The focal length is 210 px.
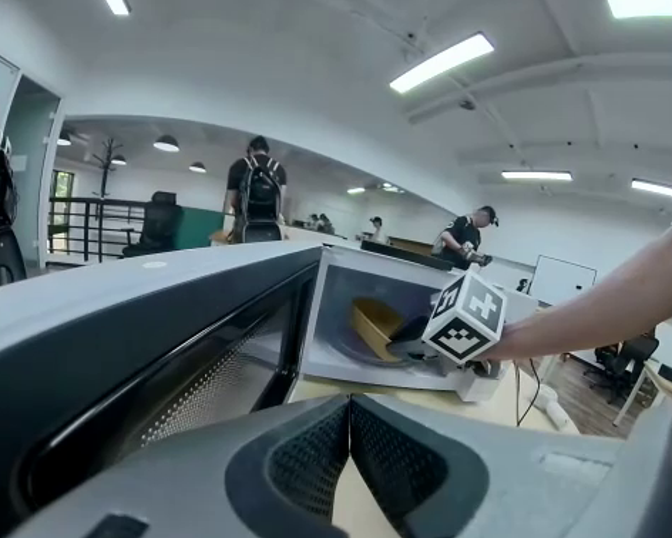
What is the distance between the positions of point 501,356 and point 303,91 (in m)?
3.83

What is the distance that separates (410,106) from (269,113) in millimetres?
2409

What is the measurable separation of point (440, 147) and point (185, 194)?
17.977 feet

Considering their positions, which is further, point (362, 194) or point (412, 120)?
point (362, 194)

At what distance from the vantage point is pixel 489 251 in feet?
14.46

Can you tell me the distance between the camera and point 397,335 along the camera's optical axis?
34.8 cm

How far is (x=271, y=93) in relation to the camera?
2.60 meters

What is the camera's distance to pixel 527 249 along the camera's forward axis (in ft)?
11.91

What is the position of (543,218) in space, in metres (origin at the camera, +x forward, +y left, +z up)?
(3.372, -4.306, 1.158)

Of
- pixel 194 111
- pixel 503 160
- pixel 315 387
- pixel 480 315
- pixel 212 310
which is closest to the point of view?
pixel 212 310

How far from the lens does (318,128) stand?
2981mm

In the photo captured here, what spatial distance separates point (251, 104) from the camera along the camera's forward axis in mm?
2550

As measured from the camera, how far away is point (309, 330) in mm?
345

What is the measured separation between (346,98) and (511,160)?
10.834 feet

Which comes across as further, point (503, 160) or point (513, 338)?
point (503, 160)

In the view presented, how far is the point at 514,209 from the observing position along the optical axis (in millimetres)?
3928

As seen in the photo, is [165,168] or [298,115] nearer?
[298,115]

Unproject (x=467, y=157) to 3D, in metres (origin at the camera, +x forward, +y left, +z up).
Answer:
(3.923, -2.782, 2.465)

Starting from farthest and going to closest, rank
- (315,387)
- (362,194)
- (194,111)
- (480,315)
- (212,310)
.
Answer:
(362,194) → (194,111) → (315,387) → (480,315) → (212,310)

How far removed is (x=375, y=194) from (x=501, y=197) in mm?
3084

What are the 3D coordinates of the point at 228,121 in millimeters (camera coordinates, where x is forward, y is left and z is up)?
(2505, 1470, 2015)

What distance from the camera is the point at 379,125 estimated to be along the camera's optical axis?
3.33 meters

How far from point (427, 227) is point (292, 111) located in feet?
13.10
